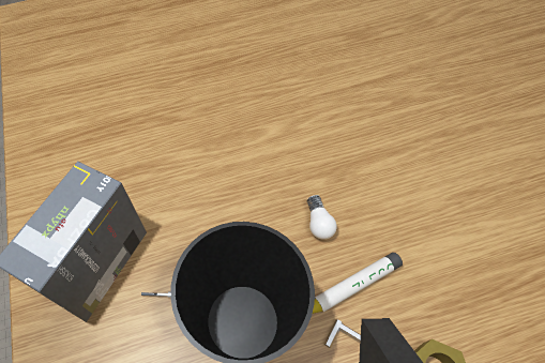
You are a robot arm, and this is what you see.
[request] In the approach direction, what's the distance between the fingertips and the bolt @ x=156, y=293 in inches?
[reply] 9.8 inches
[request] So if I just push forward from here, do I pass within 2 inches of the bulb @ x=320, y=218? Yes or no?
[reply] No
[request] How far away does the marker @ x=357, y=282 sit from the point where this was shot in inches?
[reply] 14.3 inches
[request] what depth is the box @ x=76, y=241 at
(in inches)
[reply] 11.8 inches
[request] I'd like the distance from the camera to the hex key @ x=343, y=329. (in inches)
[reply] 13.8 inches
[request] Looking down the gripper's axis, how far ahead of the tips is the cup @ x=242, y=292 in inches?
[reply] 9.7 inches
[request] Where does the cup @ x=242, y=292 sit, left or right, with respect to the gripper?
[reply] Right
